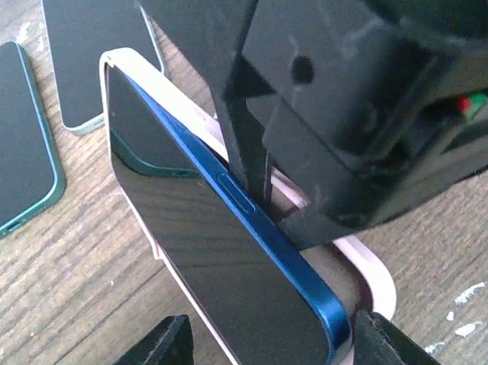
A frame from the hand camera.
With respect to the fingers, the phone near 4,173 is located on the left.
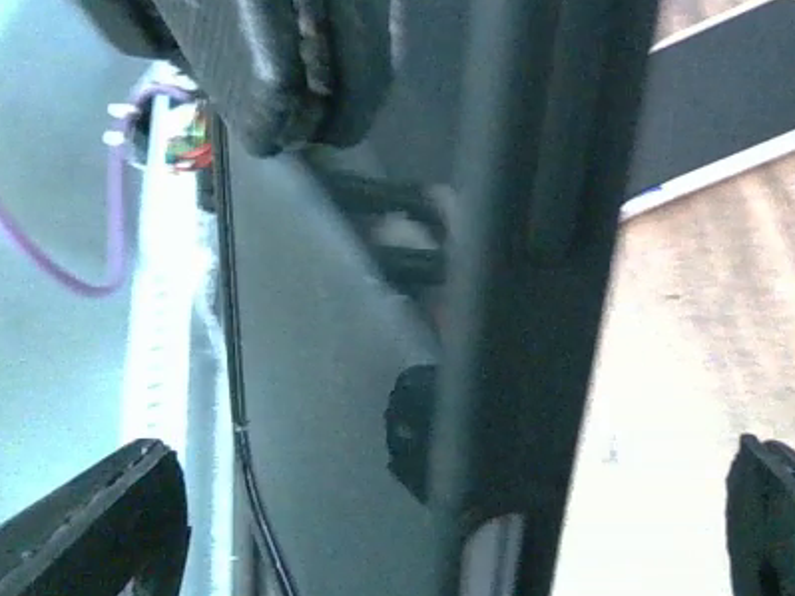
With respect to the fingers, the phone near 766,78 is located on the right.
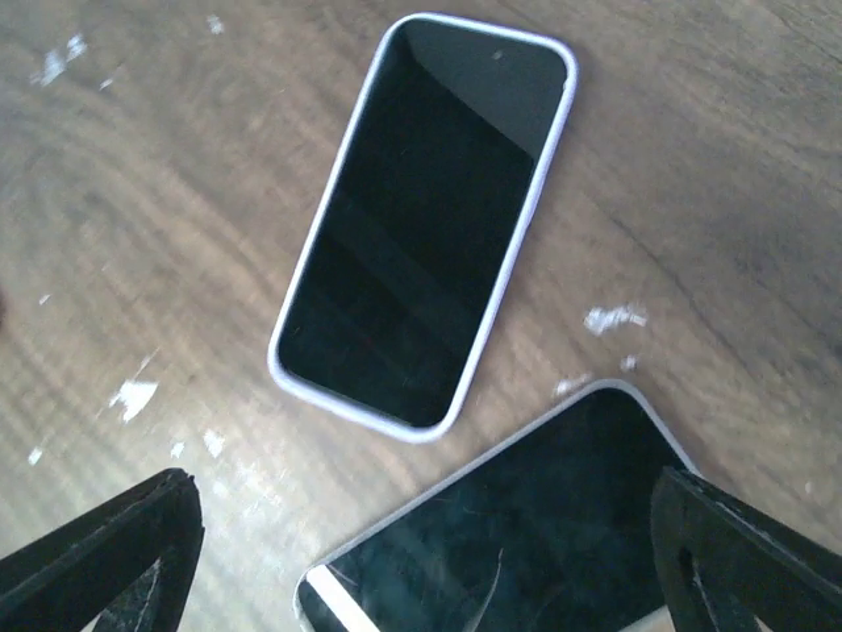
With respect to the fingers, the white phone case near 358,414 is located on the left.
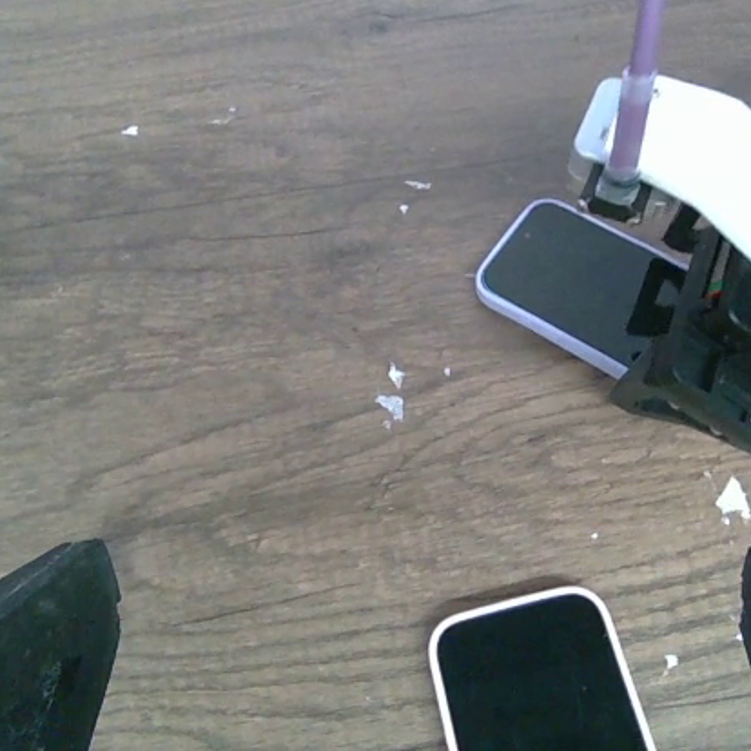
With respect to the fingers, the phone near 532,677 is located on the right.
